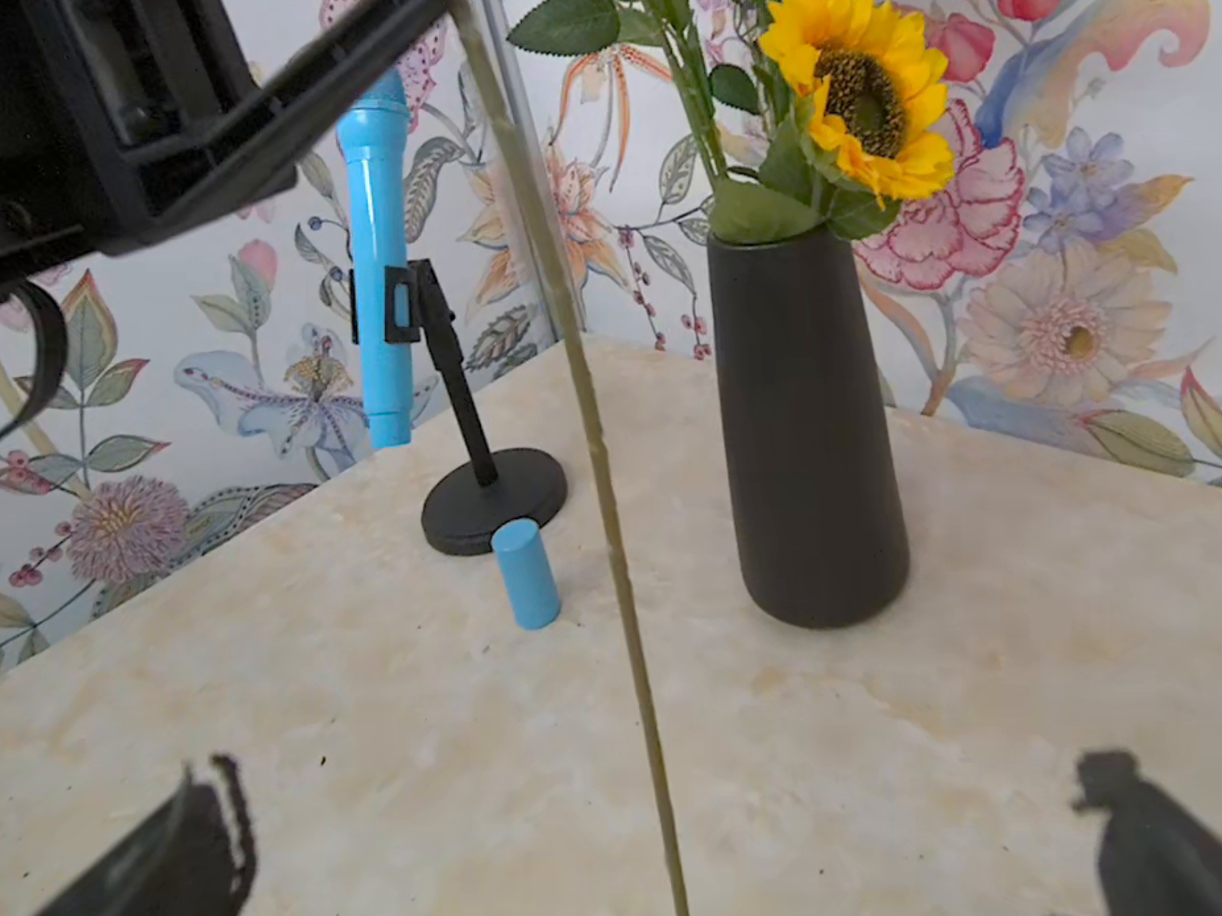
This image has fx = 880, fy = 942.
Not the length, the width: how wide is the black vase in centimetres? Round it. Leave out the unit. 8
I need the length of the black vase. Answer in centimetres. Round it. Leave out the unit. 20
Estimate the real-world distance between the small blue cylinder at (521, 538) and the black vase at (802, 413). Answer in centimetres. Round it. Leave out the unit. 20
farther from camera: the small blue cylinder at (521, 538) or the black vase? small blue cylinder
